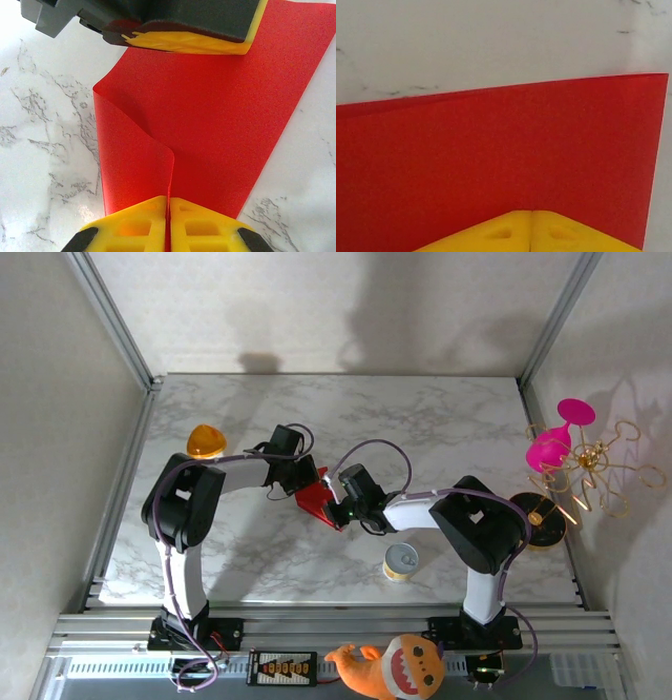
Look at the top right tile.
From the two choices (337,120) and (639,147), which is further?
(639,147)

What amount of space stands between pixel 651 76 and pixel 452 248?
60 mm

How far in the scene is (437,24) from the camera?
70 millimetres

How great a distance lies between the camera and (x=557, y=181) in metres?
0.09

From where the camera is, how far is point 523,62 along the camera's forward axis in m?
0.08

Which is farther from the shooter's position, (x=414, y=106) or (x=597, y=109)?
(x=597, y=109)

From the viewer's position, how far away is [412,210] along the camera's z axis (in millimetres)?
78

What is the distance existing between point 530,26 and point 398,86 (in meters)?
0.03

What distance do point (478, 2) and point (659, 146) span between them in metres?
0.07

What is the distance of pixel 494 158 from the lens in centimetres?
8.3

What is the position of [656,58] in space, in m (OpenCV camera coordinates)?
(0.037, -0.017, 0.099)

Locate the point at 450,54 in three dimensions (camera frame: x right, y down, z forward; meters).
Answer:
(-0.009, -0.012, 0.072)

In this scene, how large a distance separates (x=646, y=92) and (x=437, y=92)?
5.3cm

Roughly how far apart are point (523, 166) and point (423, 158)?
0.02 metres

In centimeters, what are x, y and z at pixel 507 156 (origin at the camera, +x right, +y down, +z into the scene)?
(0.1, 0.6, 8.5)

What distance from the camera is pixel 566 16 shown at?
8.2 centimetres

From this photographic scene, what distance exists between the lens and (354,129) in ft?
0.22

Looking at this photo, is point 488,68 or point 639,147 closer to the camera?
point 488,68

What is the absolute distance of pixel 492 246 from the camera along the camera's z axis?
0.247 feet

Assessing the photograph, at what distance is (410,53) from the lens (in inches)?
2.71
